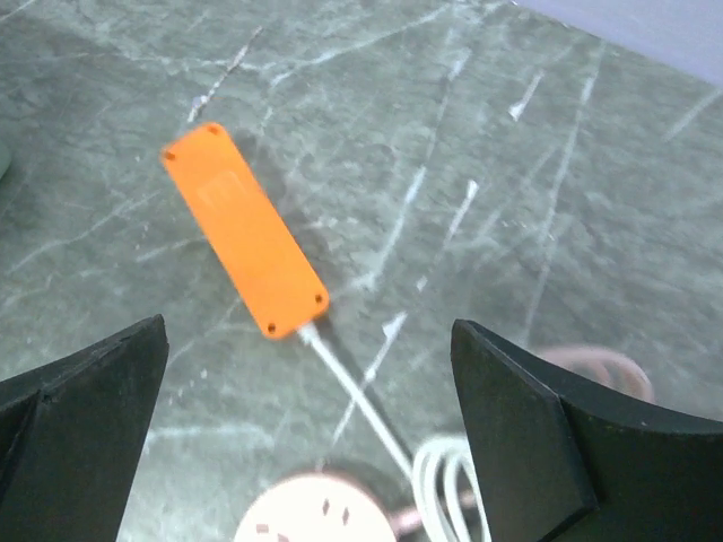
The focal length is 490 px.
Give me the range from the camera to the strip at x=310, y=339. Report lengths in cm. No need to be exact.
about 34 centimetres
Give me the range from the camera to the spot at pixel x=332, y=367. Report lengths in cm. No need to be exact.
about 34 centimetres
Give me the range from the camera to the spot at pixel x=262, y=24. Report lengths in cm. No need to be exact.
about 41 centimetres
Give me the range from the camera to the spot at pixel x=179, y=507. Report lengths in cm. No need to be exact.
about 32 centimetres
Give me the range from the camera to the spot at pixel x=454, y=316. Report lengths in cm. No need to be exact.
about 35 centimetres
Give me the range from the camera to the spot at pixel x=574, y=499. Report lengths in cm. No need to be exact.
about 8 centimetres
